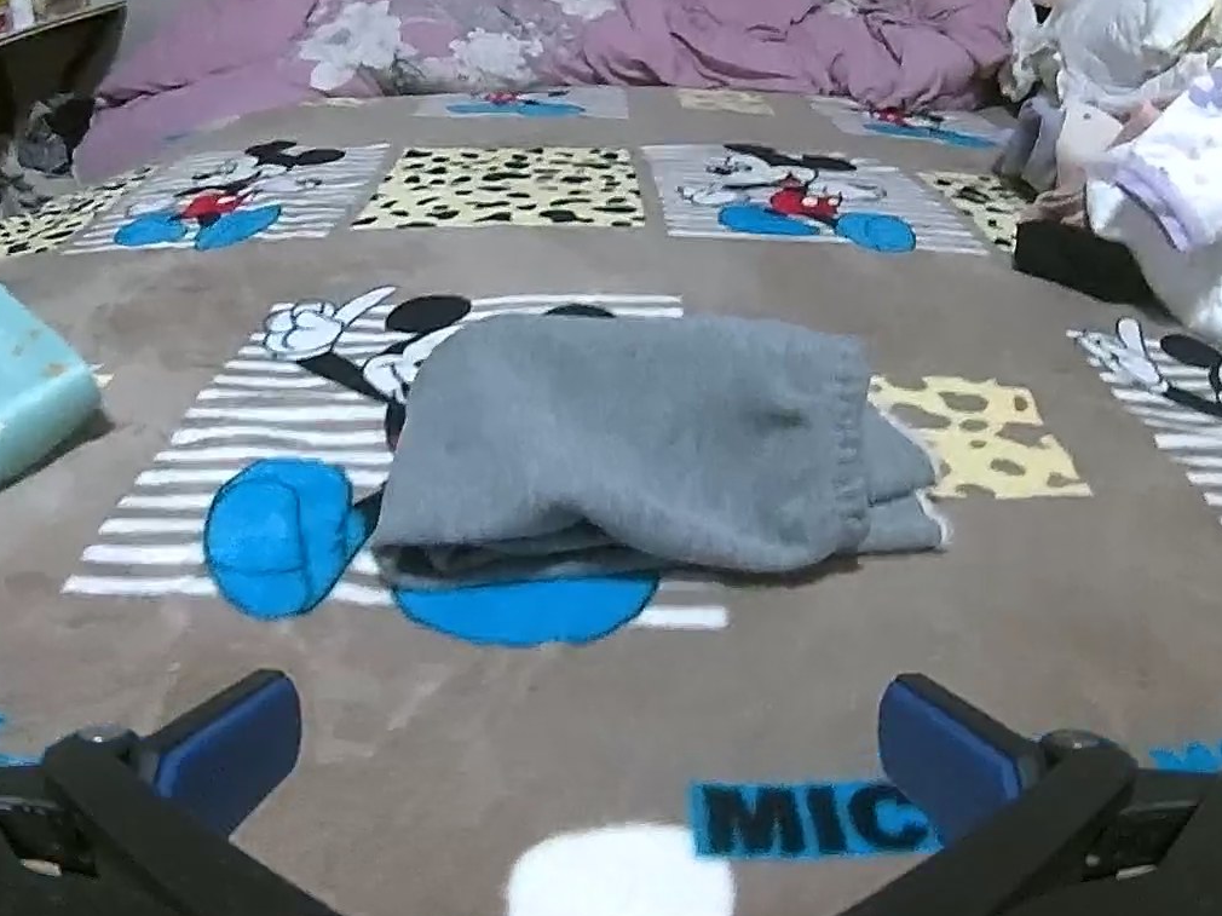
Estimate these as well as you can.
Query: Between the rumpled purple duvet seen at (x=564, y=21) and the Mickey Mouse blanket seen at (x=564, y=722), what's closest to the camera?
Result: The Mickey Mouse blanket
Query: Estimate how far from the lens the garment seen at (x=637, y=444) is.
Result: 38.9 cm
Query: In three-dimensional space, how far apart are the Mickey Mouse blanket seen at (x=564, y=722) and the rumpled purple duvet seen at (x=564, y=21)?
Result: 132.3 cm
Query: wondering how long the garment seen at (x=637, y=444) is
Result: 25.8 cm
